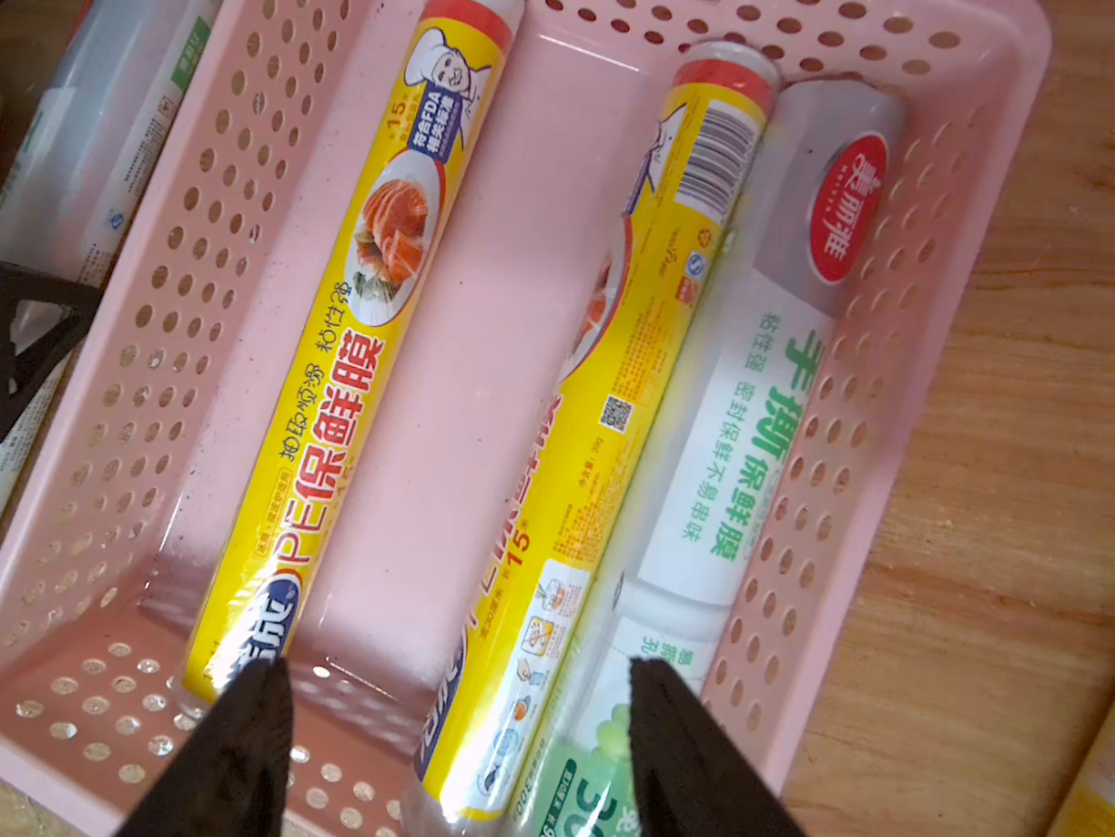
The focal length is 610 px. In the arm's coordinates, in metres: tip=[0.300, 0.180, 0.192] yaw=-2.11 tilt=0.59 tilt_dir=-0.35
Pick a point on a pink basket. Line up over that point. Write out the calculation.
Pink basket: at (1016, 63)
Where the gripper would land: (520, 541)
Offset right in the image: about 0.151 m
Offset up in the image: about 0.141 m
Image right, in the arm's axes = (cos(yaw), sin(yaw)) = (cos(-2.11), sin(-2.11)) = (-0.513, -0.858)
Image up, in the arm's axes = (-sin(yaw), cos(yaw)) = (0.858, -0.513)
Move = offset right * image right + offset up * image up = 0.151 * (-0.513, -0.858) + 0.141 * (0.858, -0.513) = (0.044, -0.202) m
Goal = tip + move = (0.300, 0.180) + (0.044, -0.202) = (0.344, -0.022) m
Length of the move = sqrt(0.044^2 + (-0.202)^2) = 0.207 m
Lined up before the move (within 0.02 m)? 0.207 >= 0.02, so no
